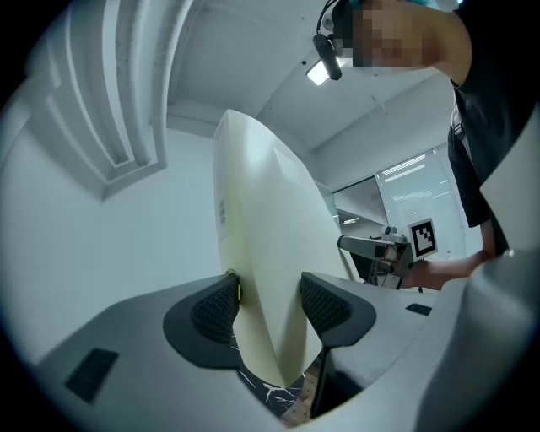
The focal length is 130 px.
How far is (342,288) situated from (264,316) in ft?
0.17

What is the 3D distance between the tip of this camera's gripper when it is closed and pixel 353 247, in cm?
15.4

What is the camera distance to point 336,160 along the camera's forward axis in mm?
2413

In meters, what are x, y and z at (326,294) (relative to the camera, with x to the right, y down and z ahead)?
(0.032, 0.047, 0.063)

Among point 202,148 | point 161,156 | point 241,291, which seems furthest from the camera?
point 202,148

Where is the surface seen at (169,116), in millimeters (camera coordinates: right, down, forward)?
(-1440, -1370, 1264)

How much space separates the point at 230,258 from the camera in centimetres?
9.6

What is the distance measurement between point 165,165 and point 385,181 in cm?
325.3

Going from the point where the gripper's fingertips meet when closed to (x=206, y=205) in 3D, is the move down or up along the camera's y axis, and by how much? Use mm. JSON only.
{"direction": "up", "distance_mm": 127}

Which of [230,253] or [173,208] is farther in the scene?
[173,208]

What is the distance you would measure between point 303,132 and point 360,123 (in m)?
1.23

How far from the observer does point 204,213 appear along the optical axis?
1.15m

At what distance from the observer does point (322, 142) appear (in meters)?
2.52

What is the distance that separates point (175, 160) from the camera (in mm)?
1108

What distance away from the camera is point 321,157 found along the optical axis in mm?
2767

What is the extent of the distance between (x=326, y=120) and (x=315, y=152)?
828 mm

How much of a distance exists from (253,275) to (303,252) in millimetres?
55

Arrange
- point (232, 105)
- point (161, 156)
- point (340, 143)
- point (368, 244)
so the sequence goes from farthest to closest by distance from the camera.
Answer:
point (340, 143)
point (232, 105)
point (161, 156)
point (368, 244)

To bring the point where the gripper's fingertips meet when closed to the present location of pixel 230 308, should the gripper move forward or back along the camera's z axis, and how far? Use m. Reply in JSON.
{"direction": "back", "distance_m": 0.037}

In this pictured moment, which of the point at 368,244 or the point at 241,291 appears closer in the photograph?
the point at 241,291

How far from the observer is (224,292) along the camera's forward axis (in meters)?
0.07

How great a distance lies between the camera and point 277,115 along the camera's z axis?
2.17 metres

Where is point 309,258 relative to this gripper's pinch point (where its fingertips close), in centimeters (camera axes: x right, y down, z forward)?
(3.0, -0.9, 0.7)

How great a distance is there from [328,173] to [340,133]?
3.077 feet

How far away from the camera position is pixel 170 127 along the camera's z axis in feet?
4.07

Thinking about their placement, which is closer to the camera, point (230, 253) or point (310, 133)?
point (230, 253)

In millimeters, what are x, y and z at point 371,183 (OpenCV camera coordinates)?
(2236, -649, 2346)
